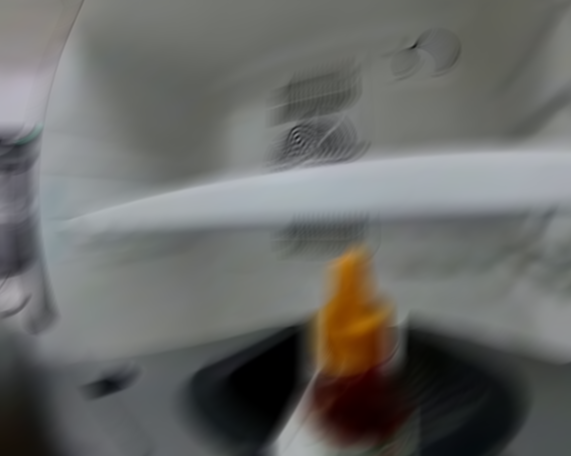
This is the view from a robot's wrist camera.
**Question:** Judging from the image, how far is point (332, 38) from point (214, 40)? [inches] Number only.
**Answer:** 5.1

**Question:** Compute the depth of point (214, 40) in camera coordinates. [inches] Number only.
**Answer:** 7.6

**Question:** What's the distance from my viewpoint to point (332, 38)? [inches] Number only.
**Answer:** 7.0

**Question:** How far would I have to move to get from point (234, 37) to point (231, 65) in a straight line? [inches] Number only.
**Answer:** 1.9

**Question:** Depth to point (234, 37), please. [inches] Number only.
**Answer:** 7.5

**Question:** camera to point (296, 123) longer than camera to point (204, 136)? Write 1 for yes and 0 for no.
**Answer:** 0

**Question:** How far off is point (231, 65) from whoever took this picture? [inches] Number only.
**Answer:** 9.3

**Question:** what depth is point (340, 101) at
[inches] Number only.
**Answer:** 7.4

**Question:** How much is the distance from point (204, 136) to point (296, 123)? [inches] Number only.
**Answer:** 5.9

